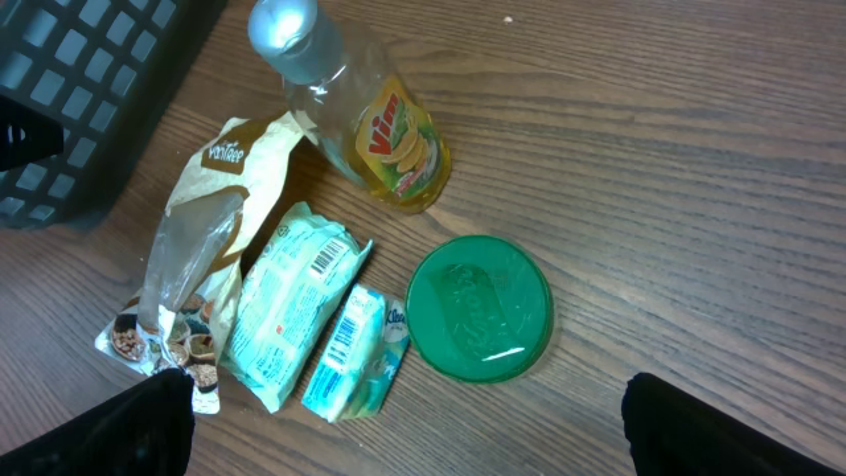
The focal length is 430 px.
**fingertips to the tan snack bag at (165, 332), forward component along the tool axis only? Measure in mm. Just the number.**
141

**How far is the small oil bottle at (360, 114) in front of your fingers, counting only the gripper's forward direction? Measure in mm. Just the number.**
135

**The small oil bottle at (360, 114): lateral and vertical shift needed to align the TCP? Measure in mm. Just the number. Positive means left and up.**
28, 40

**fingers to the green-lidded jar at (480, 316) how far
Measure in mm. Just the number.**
97

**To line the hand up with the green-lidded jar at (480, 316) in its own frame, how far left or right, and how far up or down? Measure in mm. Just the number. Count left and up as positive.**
-26, -39

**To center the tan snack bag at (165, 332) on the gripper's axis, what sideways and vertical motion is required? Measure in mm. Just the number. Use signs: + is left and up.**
157, -92

